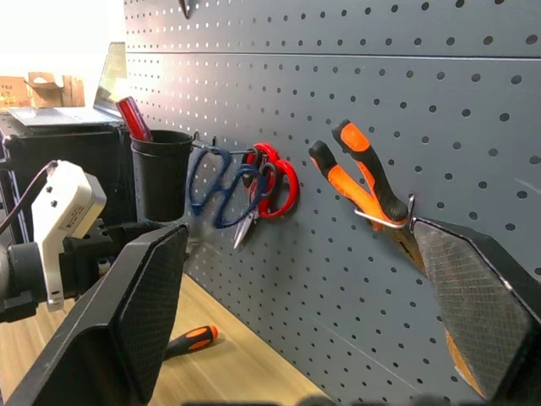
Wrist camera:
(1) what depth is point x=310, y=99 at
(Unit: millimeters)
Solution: 341 mm.
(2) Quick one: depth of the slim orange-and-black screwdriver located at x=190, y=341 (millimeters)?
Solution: 455 mm.
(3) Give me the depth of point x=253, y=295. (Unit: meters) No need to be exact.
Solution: 0.50 m.
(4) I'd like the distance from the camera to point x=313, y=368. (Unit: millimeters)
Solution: 436 mm.
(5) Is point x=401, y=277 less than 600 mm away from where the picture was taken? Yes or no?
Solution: Yes.
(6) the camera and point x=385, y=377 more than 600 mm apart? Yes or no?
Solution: No.
